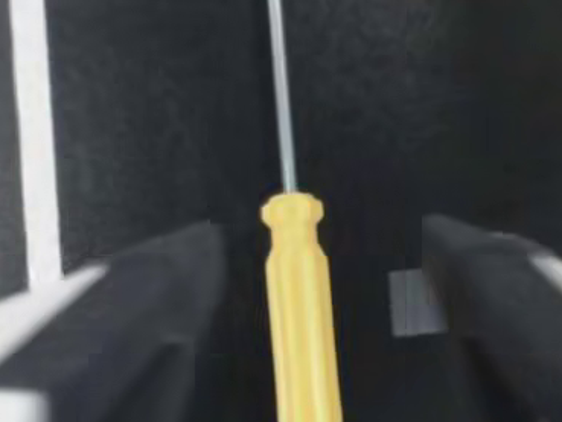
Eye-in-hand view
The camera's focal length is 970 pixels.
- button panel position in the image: Button panel not found
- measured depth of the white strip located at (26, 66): 28.3 cm
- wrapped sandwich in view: No
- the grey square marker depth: 28.1 cm
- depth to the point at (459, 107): 28.9 cm
